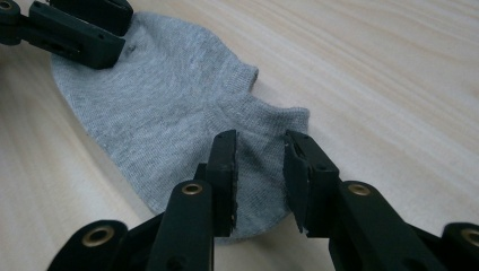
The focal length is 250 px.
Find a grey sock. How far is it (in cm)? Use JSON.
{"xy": [154, 105], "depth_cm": 12.7}
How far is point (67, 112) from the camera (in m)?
0.144
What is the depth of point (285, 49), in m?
0.149
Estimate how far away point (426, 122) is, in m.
0.120
